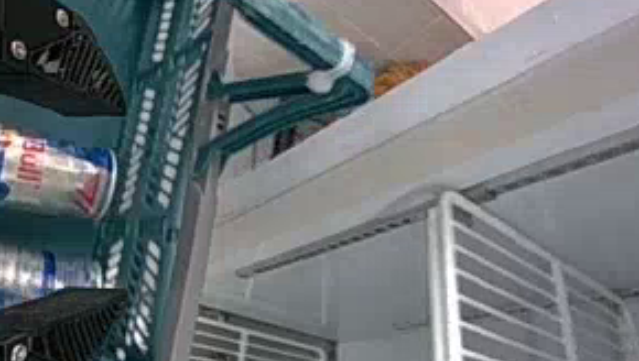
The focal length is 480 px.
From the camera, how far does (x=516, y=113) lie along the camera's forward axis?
0.272 metres

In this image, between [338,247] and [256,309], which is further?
[256,309]

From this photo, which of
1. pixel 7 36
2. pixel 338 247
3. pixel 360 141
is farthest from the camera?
pixel 338 247

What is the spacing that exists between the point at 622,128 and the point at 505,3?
1256mm

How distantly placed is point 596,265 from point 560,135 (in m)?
0.220

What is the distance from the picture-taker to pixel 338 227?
1.339 feet

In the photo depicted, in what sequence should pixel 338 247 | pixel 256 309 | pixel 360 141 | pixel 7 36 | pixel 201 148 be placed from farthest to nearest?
pixel 256 309 → pixel 338 247 → pixel 360 141 → pixel 201 148 → pixel 7 36

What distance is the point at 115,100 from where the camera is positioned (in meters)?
0.167

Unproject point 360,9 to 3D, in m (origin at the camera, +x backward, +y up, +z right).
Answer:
(-1.146, 0.400, 0.092)

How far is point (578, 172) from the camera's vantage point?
0.310 meters

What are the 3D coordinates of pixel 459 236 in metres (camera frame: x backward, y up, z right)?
(-0.361, -0.042, 0.103)

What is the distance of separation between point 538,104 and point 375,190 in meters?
0.125

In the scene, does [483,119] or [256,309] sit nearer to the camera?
[483,119]

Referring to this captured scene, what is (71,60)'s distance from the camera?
0.145 meters

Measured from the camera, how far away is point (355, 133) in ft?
1.077

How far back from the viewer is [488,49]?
26.7 cm

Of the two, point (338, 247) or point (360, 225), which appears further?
point (338, 247)

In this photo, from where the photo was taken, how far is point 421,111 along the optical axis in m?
0.289

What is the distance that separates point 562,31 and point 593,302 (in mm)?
343

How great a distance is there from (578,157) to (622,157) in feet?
0.075

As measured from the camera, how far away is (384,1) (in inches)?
44.15

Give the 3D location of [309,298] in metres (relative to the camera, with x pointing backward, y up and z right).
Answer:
(-0.595, -0.148, -0.014)

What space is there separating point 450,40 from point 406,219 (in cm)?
91.7
